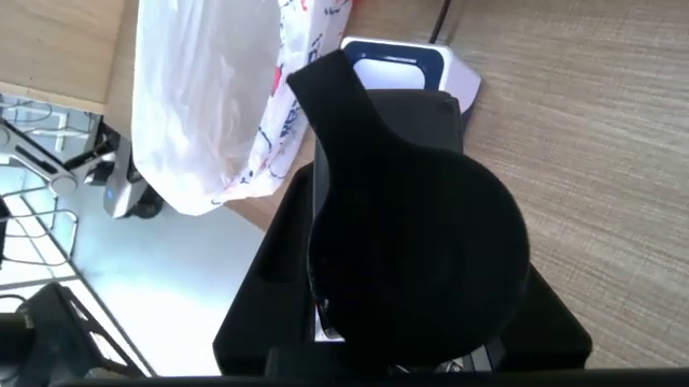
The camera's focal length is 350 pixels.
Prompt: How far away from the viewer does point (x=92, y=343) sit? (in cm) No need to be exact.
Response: Roughly 44 centimeters

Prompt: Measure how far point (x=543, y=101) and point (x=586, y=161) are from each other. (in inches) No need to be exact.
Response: Roughly 2 inches

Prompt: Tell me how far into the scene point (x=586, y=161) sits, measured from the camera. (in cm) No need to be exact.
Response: Roughly 23 centimeters

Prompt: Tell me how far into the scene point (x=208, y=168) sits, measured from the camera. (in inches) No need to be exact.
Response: Roughly 16 inches

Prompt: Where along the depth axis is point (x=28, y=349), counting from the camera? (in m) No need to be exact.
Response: Roughly 0.45 meters

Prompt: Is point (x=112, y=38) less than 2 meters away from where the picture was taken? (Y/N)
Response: Y

